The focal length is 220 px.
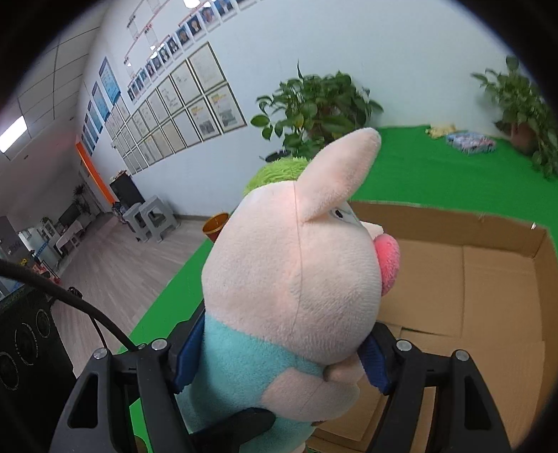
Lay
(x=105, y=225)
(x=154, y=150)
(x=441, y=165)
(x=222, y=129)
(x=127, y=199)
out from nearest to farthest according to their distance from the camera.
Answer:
(x=441, y=165) < (x=222, y=129) < (x=154, y=150) < (x=127, y=199) < (x=105, y=225)

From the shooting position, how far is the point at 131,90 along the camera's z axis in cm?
135.6

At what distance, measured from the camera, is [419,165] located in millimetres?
492

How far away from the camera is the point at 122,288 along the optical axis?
1.850 metres

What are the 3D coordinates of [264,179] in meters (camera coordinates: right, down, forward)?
(-0.007, -0.022, 0.101)

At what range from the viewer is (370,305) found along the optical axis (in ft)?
0.230

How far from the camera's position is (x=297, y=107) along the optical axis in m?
0.736

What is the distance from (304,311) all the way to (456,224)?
309mm

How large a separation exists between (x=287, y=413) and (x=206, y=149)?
164.2cm

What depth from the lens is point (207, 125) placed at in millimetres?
1310

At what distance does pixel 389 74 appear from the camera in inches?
24.57

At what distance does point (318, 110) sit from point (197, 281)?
0.664m

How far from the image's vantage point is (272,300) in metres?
0.069

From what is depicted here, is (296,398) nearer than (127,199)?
Yes

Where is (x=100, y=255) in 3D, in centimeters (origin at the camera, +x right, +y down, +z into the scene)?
(-326.9, 45.6, 295.5)

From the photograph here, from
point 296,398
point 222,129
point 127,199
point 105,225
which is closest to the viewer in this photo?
point 296,398

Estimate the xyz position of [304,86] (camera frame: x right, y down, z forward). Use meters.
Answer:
(0.098, -0.542, 0.710)

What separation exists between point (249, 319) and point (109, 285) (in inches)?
114.70

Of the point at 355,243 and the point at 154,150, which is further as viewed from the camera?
the point at 154,150

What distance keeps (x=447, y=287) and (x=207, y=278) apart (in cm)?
30.4

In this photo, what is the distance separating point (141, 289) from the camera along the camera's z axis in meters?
1.705

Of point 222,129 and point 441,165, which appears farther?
point 222,129

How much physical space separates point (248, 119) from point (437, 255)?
3.821ft
